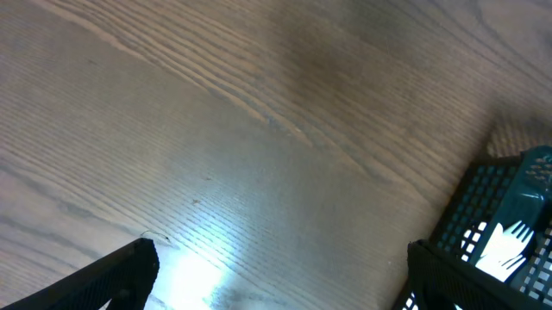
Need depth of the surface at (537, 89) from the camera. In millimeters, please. The surface at (537, 89) sits about 339 mm away.
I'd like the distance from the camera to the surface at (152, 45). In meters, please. About 0.330 m.
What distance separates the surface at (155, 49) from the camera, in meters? About 0.330 m from the camera.
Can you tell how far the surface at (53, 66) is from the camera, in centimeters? Approximately 32.8 cm.
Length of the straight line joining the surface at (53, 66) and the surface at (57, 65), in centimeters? Roughly 0.5 cm.
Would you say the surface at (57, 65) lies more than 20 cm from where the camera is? Yep.
